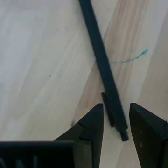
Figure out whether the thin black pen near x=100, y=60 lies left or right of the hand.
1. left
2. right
1. left
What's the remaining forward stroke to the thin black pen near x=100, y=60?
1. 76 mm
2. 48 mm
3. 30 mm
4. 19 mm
3. 30 mm
